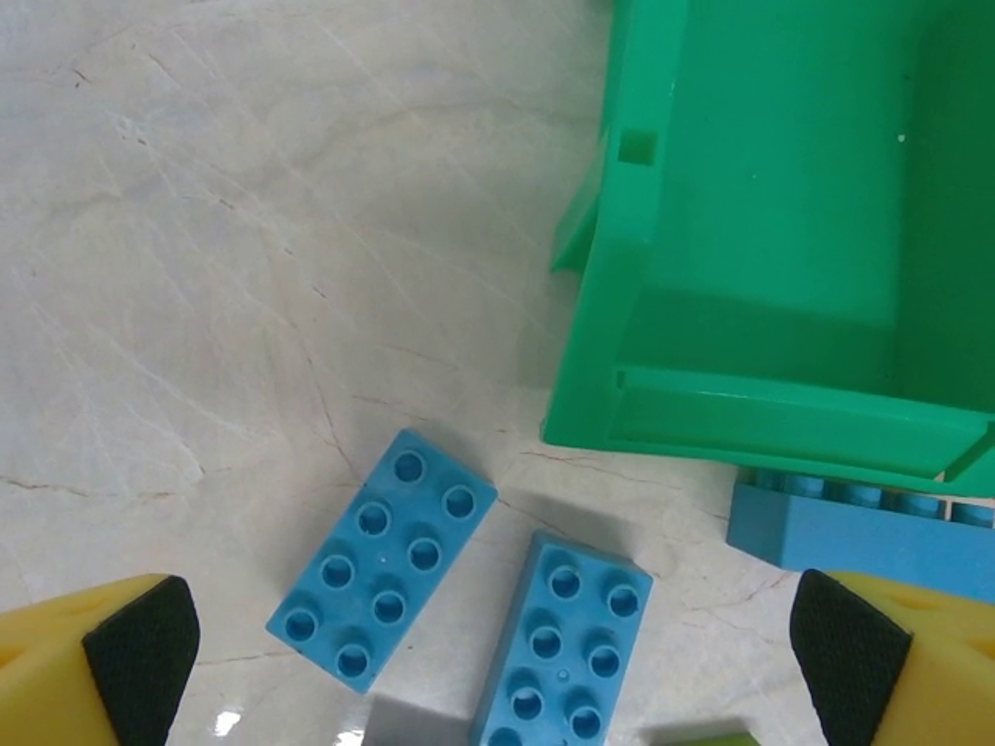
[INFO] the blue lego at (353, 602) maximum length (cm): 6.3
